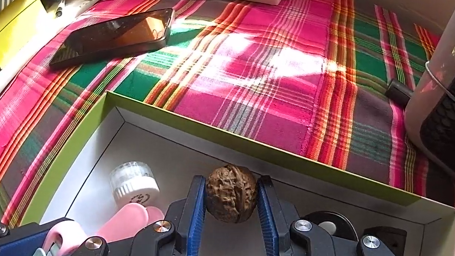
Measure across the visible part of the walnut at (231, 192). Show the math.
Actual size: about 2.9 cm
Edges: (230, 222), (232, 164)
Size in pixels = sqrt((232 - 230)^2 + (222 - 164)^2) = 58 px
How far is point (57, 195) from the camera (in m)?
0.112
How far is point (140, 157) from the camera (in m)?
0.146
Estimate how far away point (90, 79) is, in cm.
19.8
